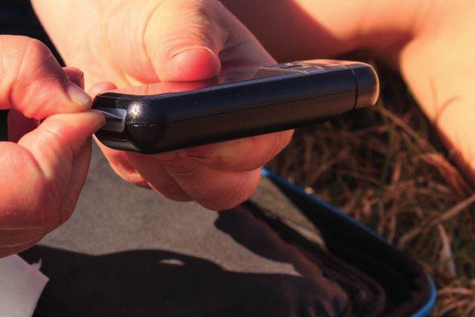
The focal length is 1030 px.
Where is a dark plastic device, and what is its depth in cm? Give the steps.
Pixel: (233, 105)
Endpoints: (97, 132), (376, 82)
Size in the image = √((376 - 97)² + (132 - 82)²) = 283 px
True size ≈ 9.2 cm
Depth = focal length × true size / size in the image = 1030 × 9.2 / 283 = 33.5 cm
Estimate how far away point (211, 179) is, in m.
0.392
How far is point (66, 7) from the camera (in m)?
0.463
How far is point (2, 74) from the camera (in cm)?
31.3
